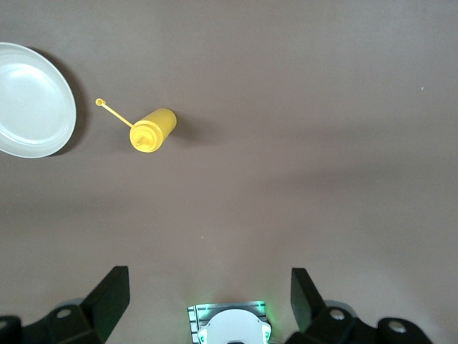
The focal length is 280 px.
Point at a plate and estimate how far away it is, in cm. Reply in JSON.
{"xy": [37, 100], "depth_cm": 50.6}
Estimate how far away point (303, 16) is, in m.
0.474
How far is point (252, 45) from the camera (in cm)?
48.7
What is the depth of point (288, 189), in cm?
58.7
